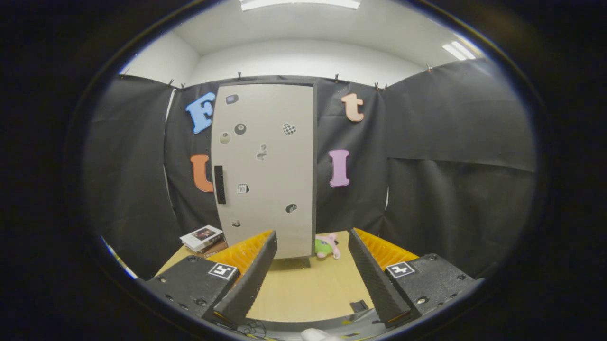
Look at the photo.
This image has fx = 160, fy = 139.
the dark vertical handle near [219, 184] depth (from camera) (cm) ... 49.1
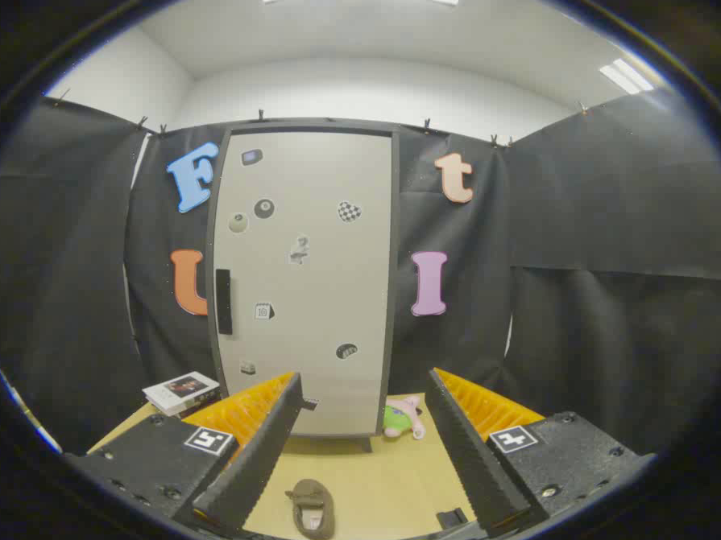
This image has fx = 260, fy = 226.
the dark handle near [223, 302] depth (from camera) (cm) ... 47.0
